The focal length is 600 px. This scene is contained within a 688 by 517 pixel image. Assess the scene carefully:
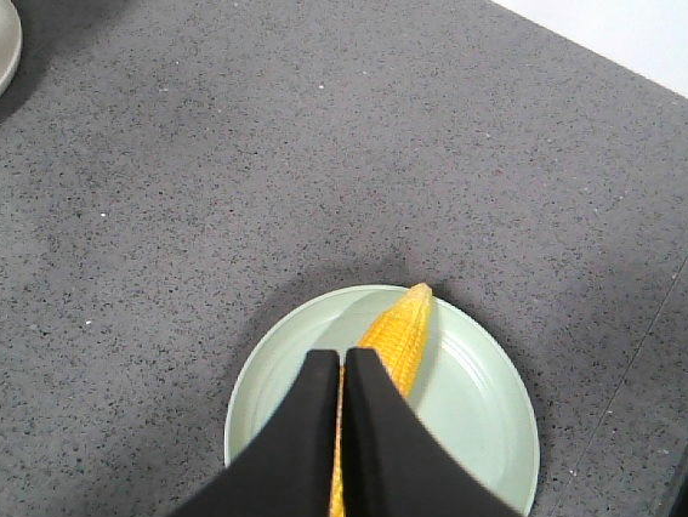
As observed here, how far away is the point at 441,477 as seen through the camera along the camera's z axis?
0.244 ft

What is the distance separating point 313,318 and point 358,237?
83mm

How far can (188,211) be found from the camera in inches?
18.66

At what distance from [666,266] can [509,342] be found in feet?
0.470

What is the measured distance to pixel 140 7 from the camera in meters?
0.563

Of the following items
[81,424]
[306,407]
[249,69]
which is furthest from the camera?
[249,69]

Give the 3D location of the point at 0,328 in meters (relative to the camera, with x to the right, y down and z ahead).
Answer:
(-0.244, 0.050, 0.431)

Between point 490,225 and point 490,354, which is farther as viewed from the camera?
point 490,225

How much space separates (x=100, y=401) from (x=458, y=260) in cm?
27.5

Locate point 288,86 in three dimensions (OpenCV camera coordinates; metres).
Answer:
(-0.050, -0.153, 0.529)

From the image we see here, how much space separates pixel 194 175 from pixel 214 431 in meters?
0.205

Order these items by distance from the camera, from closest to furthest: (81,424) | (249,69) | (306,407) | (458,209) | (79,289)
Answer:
1. (306,407)
2. (81,424)
3. (79,289)
4. (458,209)
5. (249,69)

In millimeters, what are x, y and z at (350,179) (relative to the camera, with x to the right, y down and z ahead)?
(5, -66, 491)

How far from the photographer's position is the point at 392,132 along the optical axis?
511 millimetres

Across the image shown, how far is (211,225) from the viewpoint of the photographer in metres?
0.469

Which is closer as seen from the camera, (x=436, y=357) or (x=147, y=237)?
(x=436, y=357)

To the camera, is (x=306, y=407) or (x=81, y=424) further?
(x=81, y=424)

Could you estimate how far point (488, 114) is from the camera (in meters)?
0.521

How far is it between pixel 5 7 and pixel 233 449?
0.436 metres

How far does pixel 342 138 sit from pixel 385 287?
0.152 m

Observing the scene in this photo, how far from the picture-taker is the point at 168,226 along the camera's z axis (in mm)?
468

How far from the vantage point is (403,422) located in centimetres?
8.7

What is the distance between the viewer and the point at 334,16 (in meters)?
0.566
